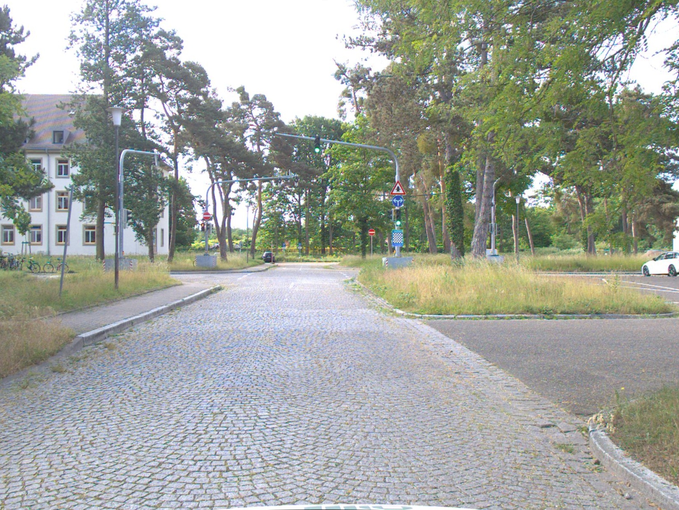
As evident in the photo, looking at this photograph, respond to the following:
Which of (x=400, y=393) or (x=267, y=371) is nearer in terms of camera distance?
(x=400, y=393)

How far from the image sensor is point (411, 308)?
18090 mm

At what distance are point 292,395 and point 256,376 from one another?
1.07 meters

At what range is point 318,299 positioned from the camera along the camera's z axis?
2143 centimetres

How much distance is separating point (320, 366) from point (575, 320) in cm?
831

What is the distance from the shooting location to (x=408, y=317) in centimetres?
1696

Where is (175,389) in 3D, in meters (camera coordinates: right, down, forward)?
(-1.83, 1.42, 7.56)

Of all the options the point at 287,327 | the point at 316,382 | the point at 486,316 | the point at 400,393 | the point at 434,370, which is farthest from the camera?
the point at 486,316

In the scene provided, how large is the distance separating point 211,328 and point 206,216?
1568 inches

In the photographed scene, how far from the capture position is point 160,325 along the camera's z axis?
14.4 m

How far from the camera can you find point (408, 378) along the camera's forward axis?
8.42 meters

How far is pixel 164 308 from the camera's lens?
17642 millimetres

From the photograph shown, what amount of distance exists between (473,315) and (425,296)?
70.5 inches

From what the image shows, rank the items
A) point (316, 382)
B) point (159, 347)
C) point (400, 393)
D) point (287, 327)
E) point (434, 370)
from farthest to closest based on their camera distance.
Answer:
1. point (287, 327)
2. point (159, 347)
3. point (434, 370)
4. point (316, 382)
5. point (400, 393)

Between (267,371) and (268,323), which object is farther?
(268,323)

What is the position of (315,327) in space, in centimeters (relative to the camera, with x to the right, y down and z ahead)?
(-47, 134, 1341)

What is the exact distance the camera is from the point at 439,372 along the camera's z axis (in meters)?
8.88

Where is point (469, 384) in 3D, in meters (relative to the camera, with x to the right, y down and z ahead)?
(1.57, 1.49, 8.37)

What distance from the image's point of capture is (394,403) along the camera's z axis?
6958 millimetres

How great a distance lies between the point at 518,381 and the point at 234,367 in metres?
3.60

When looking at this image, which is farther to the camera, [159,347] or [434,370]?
[159,347]

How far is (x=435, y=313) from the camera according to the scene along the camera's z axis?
16877 millimetres

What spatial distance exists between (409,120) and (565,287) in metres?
16.6
